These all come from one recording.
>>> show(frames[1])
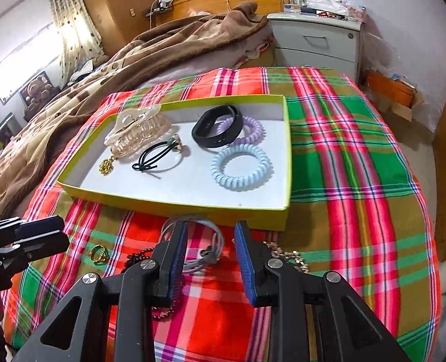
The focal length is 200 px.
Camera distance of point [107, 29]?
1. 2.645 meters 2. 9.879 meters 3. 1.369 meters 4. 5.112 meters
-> 3
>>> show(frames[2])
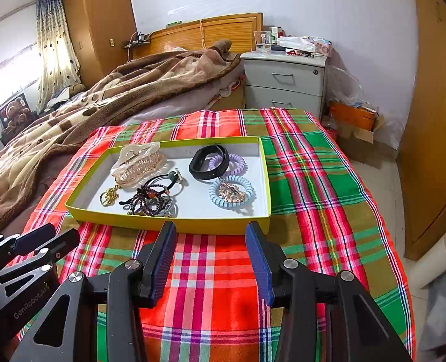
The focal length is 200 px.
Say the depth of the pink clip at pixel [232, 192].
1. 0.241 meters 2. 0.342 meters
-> 1
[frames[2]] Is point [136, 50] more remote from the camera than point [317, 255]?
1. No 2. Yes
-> 2
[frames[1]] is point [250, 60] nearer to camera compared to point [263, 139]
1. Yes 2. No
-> 2
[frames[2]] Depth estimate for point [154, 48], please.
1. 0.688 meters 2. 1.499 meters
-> 2
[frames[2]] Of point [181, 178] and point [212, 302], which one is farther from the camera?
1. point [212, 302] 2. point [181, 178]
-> 2
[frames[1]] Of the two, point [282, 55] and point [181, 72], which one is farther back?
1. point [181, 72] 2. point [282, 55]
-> 2
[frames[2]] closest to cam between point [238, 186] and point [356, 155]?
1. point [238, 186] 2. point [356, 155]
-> 1
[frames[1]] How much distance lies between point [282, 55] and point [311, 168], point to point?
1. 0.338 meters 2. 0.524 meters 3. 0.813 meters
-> 3
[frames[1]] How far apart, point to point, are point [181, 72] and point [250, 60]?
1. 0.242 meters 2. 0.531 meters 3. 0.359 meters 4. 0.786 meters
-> 3
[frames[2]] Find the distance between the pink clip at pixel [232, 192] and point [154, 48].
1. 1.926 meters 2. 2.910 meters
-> 1
